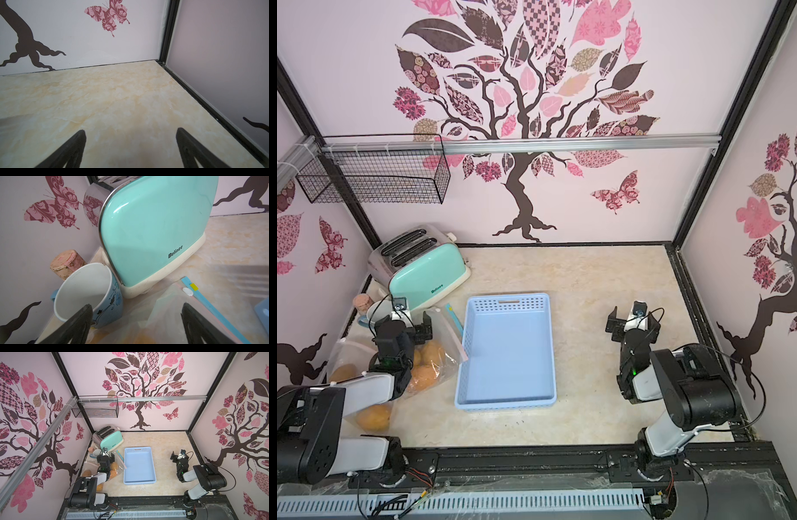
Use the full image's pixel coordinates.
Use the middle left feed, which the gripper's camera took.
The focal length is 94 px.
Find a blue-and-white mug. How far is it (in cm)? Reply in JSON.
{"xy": [87, 292], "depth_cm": 15.6}
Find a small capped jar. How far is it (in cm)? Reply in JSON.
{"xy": [67, 263], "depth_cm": 15.5}
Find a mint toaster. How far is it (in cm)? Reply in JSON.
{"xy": [152, 234], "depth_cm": 14.1}
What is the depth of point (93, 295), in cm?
16.4
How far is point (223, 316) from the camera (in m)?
0.158
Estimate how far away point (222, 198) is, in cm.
34.8
